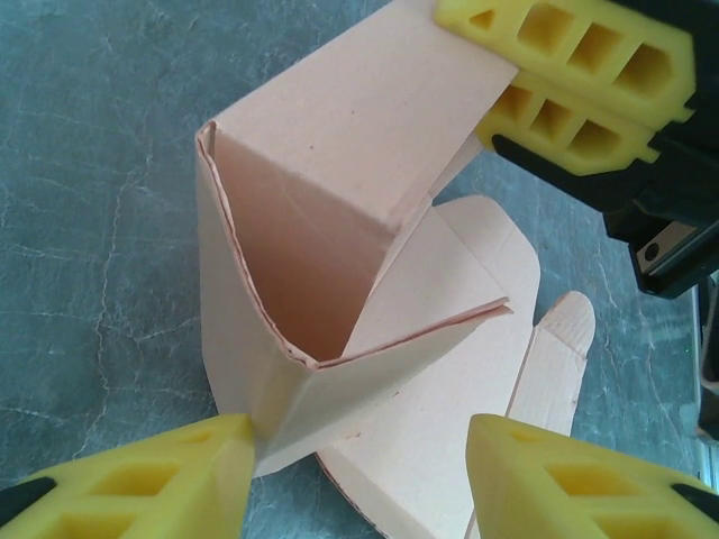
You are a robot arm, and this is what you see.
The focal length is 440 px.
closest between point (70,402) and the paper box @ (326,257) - the paper box @ (326,257)
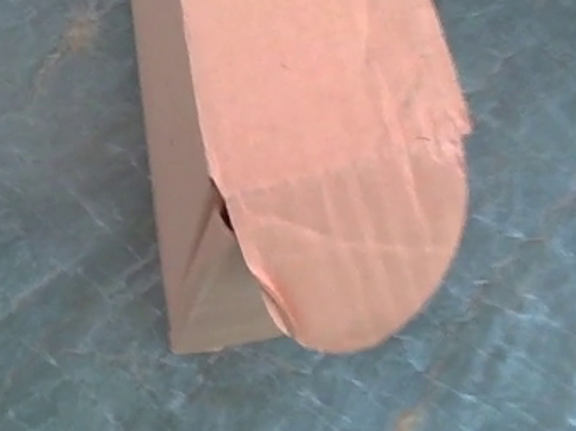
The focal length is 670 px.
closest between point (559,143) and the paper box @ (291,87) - the paper box @ (291,87)
